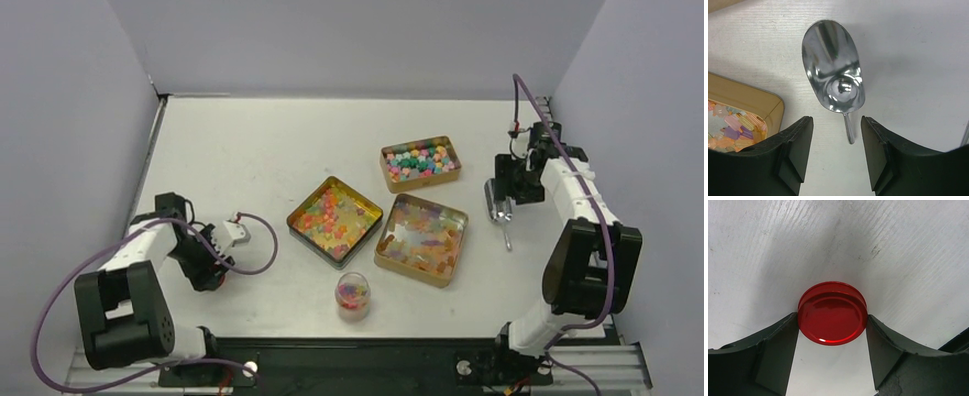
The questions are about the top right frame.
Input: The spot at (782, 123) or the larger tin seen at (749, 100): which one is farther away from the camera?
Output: spot at (782, 123)
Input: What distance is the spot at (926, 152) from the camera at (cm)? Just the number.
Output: 6.5
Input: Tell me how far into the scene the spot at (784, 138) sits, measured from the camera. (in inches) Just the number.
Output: 3.5
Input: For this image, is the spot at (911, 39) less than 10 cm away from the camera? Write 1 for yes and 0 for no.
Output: 0
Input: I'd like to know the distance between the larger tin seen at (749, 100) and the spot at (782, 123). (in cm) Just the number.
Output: 7.2
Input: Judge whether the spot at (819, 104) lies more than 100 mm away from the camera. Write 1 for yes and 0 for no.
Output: 1
